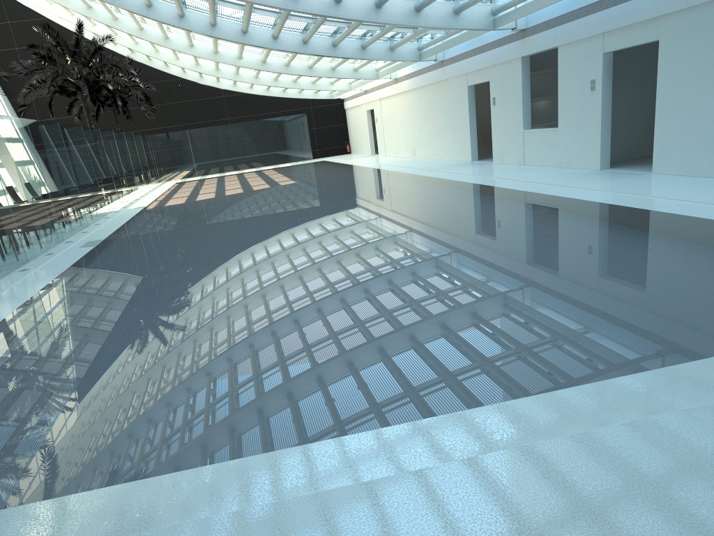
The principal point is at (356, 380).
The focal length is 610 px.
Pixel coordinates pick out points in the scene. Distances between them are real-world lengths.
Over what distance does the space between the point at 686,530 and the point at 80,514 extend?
2731 mm

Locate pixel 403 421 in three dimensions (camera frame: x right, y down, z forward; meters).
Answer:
(0.27, 0.23, 3.54)

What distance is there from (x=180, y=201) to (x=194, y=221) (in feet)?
24.0

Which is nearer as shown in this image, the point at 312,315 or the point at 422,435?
the point at 422,435

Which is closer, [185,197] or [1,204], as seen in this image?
[1,204]

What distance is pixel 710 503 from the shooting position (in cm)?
243

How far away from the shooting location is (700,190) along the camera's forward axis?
9.18 m

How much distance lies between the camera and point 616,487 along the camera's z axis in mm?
2607

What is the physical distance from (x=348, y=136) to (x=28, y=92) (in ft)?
62.2

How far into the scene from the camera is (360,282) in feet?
22.4

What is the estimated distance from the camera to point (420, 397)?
12.5 feet

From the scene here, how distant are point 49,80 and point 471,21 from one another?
56.3ft

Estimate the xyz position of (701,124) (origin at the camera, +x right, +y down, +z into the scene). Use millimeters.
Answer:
(5744, -4281, 10148)

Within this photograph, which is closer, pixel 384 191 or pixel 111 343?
pixel 111 343

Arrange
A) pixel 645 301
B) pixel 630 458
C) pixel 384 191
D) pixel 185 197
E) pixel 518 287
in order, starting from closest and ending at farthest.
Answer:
pixel 630 458
pixel 645 301
pixel 518 287
pixel 384 191
pixel 185 197

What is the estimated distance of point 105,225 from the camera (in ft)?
54.8

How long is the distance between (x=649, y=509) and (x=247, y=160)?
37627 mm

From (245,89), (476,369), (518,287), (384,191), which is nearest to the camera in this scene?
(476,369)

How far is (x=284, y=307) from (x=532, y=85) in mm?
14602

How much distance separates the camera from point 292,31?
63.7ft

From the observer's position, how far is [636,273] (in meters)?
5.69

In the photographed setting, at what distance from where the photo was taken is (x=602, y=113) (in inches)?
501

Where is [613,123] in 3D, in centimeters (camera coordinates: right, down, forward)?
(588, -590, 1392)
